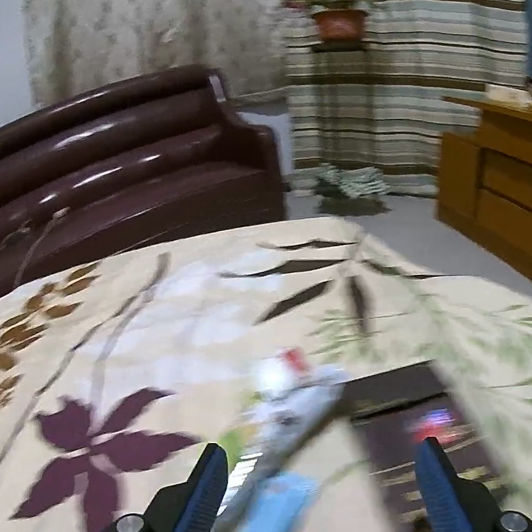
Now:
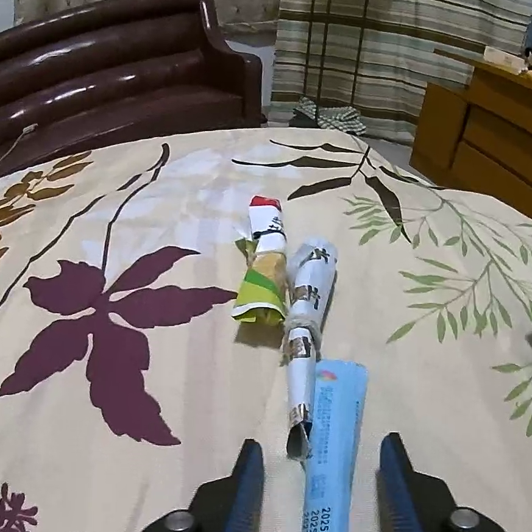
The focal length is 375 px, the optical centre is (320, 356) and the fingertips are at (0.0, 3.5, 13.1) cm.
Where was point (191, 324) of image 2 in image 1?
[161, 469]
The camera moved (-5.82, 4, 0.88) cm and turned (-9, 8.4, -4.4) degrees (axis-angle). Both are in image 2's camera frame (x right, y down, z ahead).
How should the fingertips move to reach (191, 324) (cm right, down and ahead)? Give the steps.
Same point in image 1: (161, 469)
Lens distortion: too large to triangulate
Depth ≈ 16.4 cm
Right of the camera ≈ -5.9 cm
Down from the camera ≈ -1.5 cm
From the fingertips = (right, down, depth) - fingertips = (-5.9, -1.5, 16.4) - (0.0, 3.5, 13.1) = (-5.9, -5.0, 3.3) cm
If I closed now, would that point be between the fingertips? no
